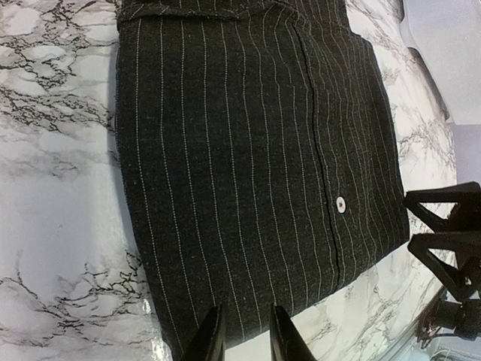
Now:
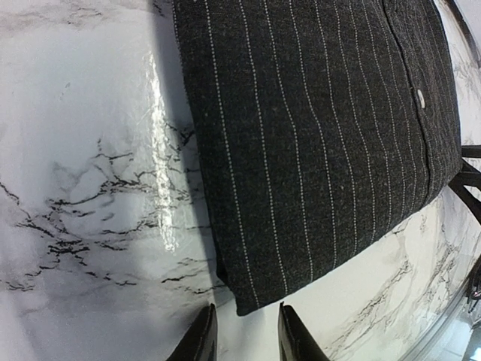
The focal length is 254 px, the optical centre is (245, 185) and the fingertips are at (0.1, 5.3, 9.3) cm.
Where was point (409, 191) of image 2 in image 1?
[313, 288]
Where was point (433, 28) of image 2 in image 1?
[379, 115]
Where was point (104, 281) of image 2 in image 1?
[93, 343]
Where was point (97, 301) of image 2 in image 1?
[89, 353]
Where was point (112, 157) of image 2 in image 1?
[94, 274]
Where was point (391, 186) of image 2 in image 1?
[292, 289]
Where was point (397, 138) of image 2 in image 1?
[301, 251]
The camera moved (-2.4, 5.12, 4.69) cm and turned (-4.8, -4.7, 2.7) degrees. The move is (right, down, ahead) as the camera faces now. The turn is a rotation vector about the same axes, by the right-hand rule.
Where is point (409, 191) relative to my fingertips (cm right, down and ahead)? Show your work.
In image 1: (313, 288)
Lens distortion: too large to triangulate
Depth by eye ≈ 11.7 cm
Right of the camera ≈ 8.8 cm
Down from the camera ≈ 0.3 cm
From the fingertips = (right, down, depth) − fingertips = (8.8, 0.3, 11.7) − (0.1, 5.3, 9.3) = (8.7, -5.0, 2.4) cm
Between the fingers? no
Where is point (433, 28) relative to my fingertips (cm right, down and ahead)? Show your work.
In image 1: (379, 115)
Lens distortion: too large to triangulate
Depth by eye ≈ 15.5 cm
Right of the camera ≈ 17.0 cm
Down from the camera ≈ -14.2 cm
From the fingertips = (right, down, depth) − fingertips = (17.0, -14.2, 15.5) − (0.1, 5.3, 9.3) = (16.9, -19.5, 6.2) cm
Between the fingers? no
